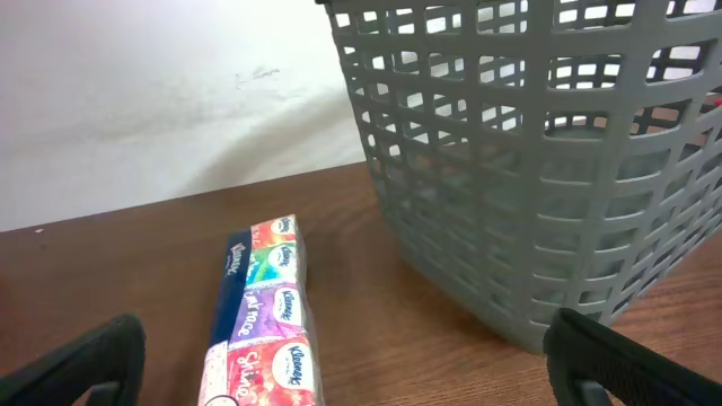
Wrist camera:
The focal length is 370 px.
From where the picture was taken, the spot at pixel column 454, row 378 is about 27 cm away.
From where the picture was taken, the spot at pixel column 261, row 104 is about 56 cm away.
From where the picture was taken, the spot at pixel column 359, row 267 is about 39 cm away.
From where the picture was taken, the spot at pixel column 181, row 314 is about 37 cm away.
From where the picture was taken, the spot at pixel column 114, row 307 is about 39 cm away.
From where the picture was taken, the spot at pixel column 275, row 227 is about 36 cm away.
